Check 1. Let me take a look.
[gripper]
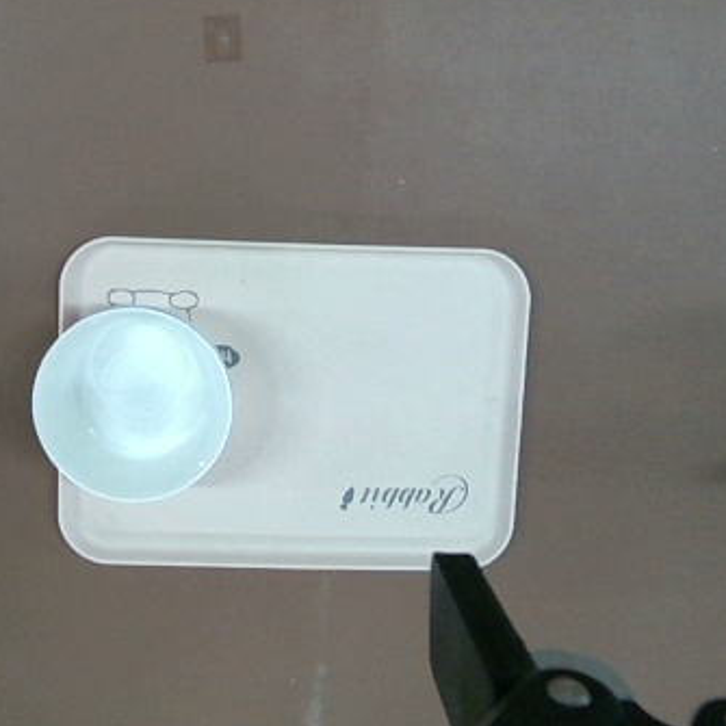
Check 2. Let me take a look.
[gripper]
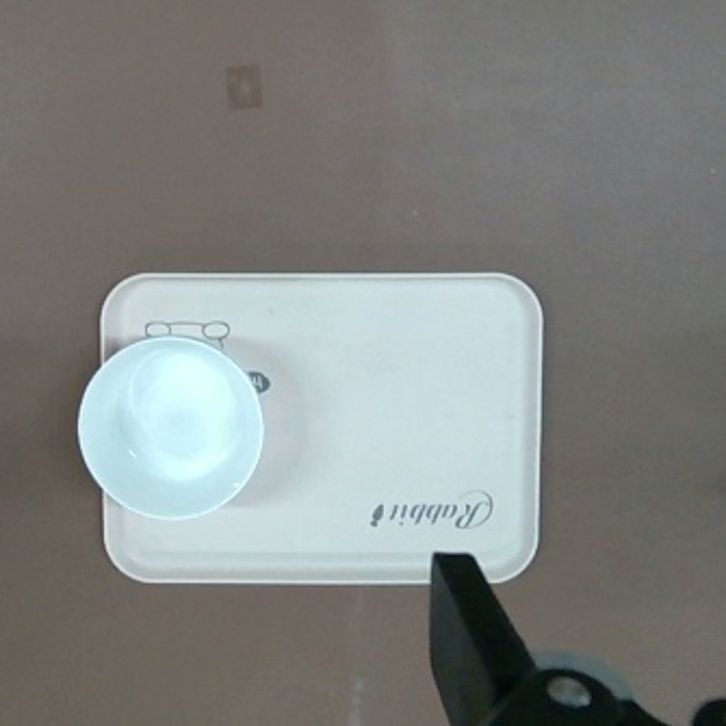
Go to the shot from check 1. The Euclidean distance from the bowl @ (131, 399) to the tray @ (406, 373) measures 182 millimetres.
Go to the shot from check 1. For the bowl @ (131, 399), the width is 120 millimetres.
